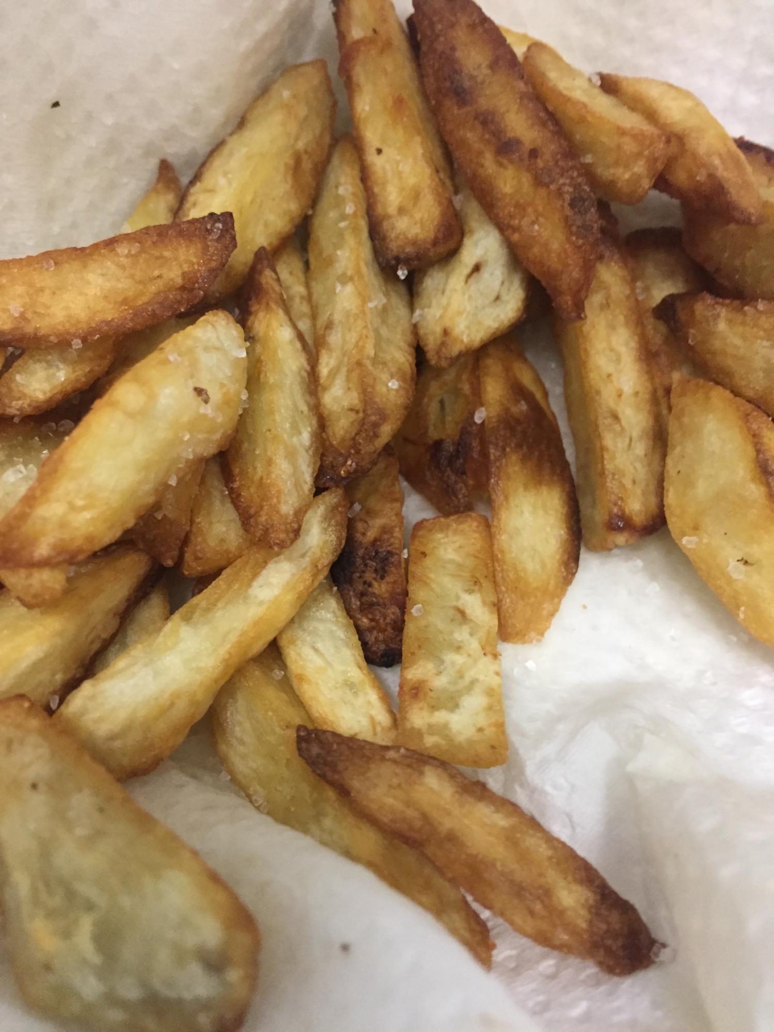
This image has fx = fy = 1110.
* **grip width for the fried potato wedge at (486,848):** 14 millimeters
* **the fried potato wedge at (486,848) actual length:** 62 millimeters
